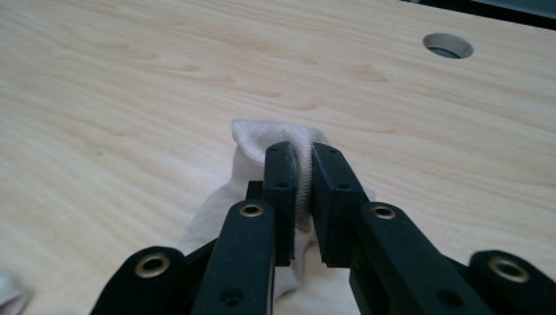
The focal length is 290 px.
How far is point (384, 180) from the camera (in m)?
0.19
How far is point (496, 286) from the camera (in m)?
0.05
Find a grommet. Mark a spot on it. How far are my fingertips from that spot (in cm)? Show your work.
Where the fingertips would meet: at (300, 174), depth ~ 11.2 cm
Grommet: at (449, 43), depth ~ 30.4 cm
Forward = object depth - fingertip depth = 30.4 - 11.2 = 19.2 cm
Right of the fingertips ~ 17.5 cm
Down from the fingertips ~ -12.8 cm
Distance = sqrt(forward**2 + right**2 + down**2) = sqrt(19.2**2 + 17.5**2 + (-12.8)**2) = 29.0 cm
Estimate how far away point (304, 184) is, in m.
0.10
